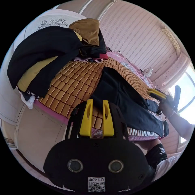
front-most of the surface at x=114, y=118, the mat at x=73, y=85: surface at x=114, y=118
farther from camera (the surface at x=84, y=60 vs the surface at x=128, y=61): surface at x=128, y=61
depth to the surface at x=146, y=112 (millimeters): 303
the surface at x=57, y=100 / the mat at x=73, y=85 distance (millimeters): 88
